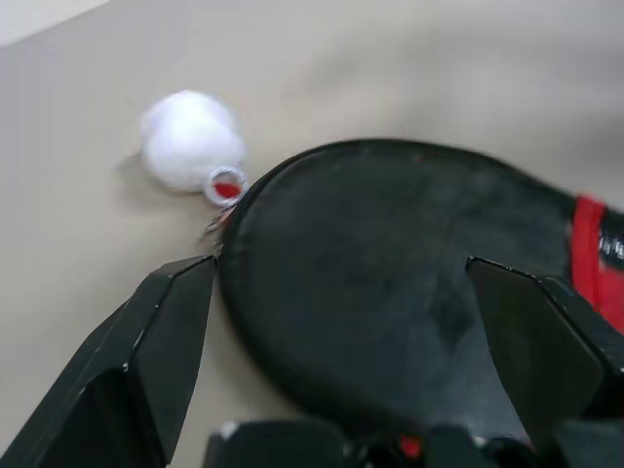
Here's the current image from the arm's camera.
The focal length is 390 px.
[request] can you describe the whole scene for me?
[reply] a dark gripper's two fingers reach in from the bottom over a pale, plain surface. between them is a flat, rounded black object with red at its right end, and a fluffy-looking white ball sits near its upper left edge with a small silvery and red piece beside it. the picture is a bit blurry.
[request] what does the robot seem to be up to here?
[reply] it looks like the gripper is reaching over a dark, rounded, paddle-like object, maybe to pick it up.
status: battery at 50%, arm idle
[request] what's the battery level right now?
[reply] 50%
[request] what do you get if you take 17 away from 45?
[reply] 28
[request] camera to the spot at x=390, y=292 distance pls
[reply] About 17.5 centimetres.
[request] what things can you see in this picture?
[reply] a black rounded paddle-like object, a white ball, a small silvery and red piece, gripper fingers
